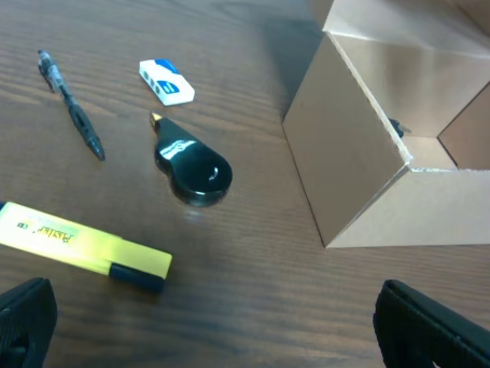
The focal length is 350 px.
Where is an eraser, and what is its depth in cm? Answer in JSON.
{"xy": [168, 83], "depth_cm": 31.8}
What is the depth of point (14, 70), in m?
0.307
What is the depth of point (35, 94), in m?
0.295
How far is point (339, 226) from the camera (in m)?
0.239
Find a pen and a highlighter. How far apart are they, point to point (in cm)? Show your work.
Pen: pixel (49, 68), depth ≈ 30.7 cm
Highlighter: pixel (14, 225), depth ≈ 20.6 cm
Offset in the image plane ≈ 12.6 cm
Depth offset = 30.7 − 20.6 = 10.1 cm
Total distance = √(offset in the image plane² + depth offset²) = √(12.6² + 10.1²) = 16.1 cm
